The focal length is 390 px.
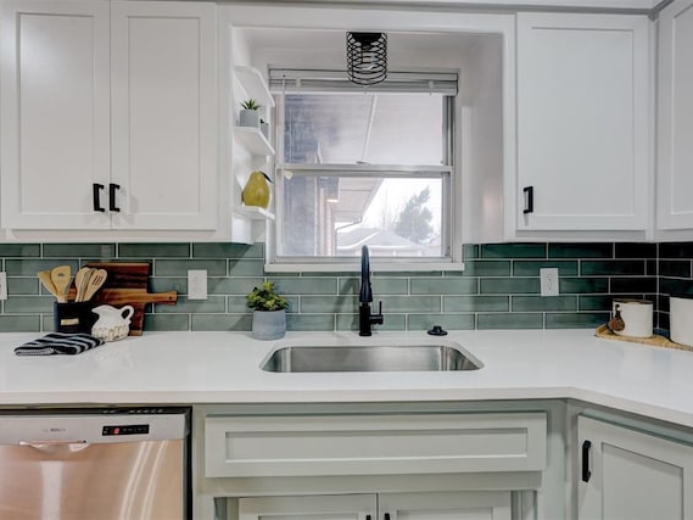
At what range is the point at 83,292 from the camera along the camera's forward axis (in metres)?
1.62

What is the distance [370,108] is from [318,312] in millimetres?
990

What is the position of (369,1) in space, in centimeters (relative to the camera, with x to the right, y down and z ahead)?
(9, -95, 145)

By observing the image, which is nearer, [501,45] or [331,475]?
[331,475]

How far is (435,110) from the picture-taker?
6.17ft

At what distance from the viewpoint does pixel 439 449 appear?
1.07 meters

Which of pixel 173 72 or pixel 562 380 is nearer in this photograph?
pixel 562 380

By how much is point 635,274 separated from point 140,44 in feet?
7.28

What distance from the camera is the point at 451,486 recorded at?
3.57 feet

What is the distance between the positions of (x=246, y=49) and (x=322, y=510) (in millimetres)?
1706

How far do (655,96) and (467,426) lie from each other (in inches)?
54.2

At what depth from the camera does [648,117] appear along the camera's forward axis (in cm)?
142

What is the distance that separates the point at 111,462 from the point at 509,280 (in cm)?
159

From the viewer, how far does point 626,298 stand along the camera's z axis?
68.7 inches

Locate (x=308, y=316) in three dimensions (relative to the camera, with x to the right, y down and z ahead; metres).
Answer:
(-0.17, 0.25, 1.76)

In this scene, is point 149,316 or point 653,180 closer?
point 653,180

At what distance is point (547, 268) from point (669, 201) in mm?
523

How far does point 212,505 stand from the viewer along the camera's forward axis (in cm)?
109

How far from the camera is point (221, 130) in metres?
1.42

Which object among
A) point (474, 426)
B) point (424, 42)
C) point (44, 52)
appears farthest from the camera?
point (424, 42)

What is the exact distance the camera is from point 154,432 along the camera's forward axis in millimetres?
1054

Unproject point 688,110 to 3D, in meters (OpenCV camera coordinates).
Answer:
(1.16, -0.51, 1.29)

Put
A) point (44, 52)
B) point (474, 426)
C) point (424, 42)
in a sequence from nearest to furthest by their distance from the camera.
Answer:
point (474, 426)
point (44, 52)
point (424, 42)
